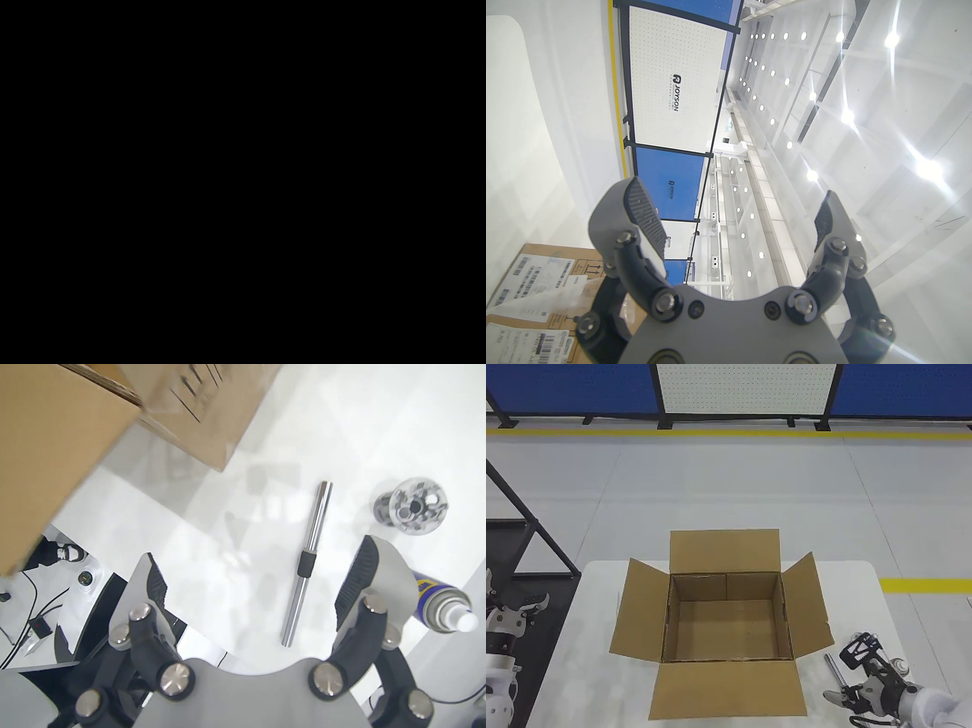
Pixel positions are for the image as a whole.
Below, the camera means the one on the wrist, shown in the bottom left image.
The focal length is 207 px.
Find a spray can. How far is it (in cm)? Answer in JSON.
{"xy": [444, 605], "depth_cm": 16.9}
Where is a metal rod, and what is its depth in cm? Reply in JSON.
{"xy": [306, 565], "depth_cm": 26.5}
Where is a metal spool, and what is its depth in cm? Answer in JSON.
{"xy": [411, 505], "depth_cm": 20.6}
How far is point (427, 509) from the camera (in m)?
0.203
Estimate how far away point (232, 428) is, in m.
0.230
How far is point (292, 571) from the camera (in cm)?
28.2
